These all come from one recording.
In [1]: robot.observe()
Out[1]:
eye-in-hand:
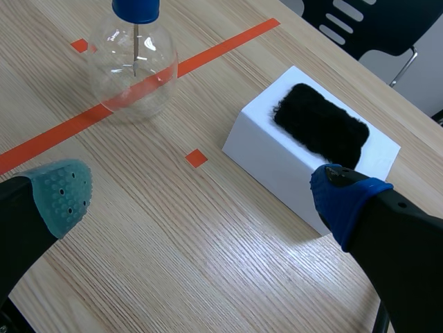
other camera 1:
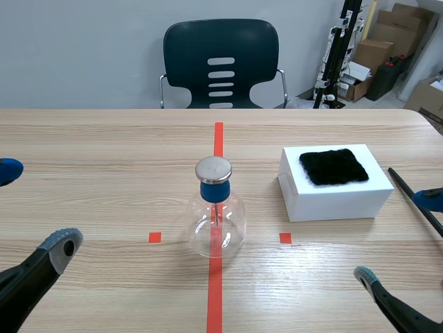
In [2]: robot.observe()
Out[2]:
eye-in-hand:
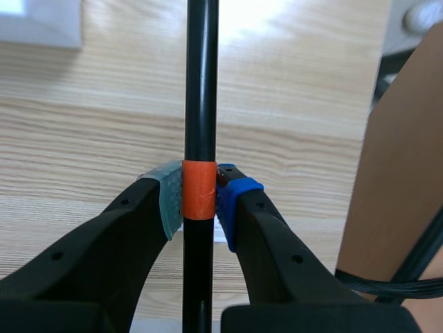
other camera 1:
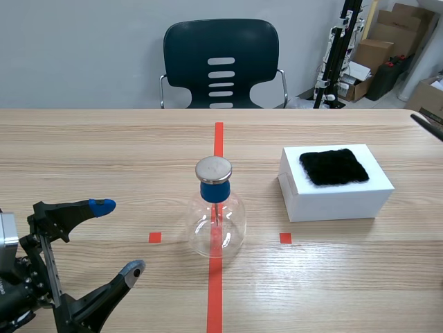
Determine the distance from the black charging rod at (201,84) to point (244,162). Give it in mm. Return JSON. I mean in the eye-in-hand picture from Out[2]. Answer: {"answer_mm": 159}
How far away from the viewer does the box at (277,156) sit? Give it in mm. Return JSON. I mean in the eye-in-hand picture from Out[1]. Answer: {"answer_mm": 270}
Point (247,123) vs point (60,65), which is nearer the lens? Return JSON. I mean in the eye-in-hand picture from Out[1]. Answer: {"answer": "point (247,123)"}
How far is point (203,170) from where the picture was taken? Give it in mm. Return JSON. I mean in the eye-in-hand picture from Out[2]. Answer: {"answer_mm": 106}
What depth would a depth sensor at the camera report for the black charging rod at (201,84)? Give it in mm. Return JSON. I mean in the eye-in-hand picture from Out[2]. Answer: {"answer_mm": 103}
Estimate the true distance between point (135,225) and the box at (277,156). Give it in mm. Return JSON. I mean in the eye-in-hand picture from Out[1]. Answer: {"answer_mm": 155}
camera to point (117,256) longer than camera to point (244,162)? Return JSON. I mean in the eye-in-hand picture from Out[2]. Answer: {"answer": false}
